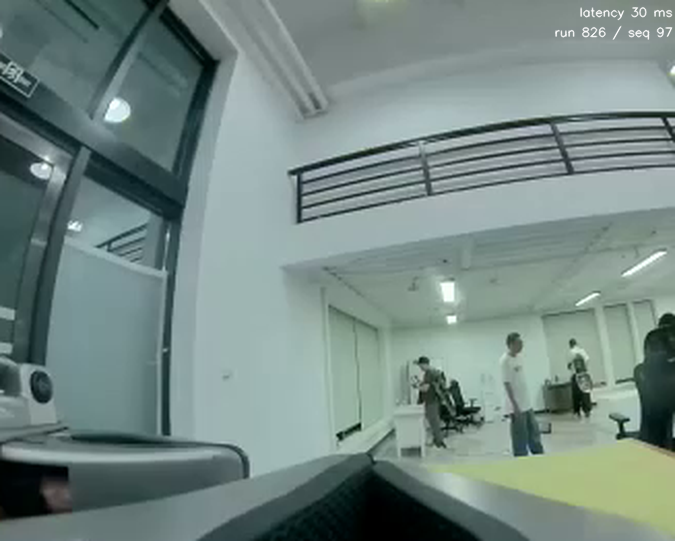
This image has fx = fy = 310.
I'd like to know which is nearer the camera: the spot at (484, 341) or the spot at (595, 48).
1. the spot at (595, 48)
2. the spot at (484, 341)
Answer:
1. the spot at (595, 48)
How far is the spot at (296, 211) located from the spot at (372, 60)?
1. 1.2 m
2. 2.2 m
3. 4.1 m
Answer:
2. 2.2 m
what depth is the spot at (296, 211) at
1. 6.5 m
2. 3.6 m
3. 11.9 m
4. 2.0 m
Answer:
2. 3.6 m
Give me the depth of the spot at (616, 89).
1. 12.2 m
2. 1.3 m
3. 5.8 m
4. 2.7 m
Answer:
4. 2.7 m
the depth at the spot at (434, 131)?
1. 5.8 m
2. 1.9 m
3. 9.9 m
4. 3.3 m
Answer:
4. 3.3 m
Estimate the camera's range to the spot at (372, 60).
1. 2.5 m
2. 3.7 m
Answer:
2. 3.7 m
